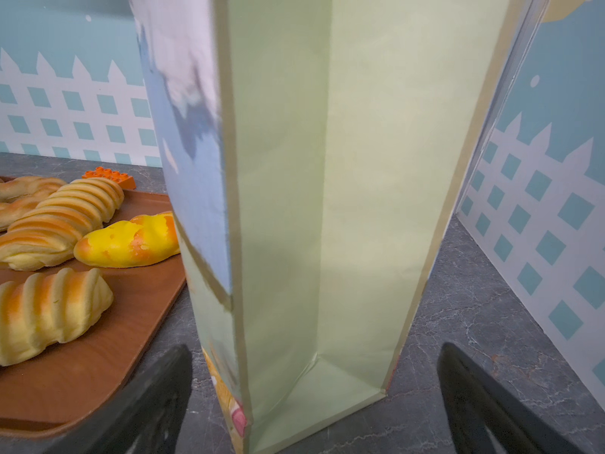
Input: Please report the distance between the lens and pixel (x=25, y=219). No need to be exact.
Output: Approximately 268 mm.
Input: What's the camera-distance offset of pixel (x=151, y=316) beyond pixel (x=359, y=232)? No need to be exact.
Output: Approximately 121 mm.
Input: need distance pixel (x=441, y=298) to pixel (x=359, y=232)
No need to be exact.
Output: Approximately 219 mm.
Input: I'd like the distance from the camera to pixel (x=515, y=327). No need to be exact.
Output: Approximately 254 mm.
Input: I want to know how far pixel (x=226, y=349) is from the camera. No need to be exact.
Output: Approximately 107 mm.
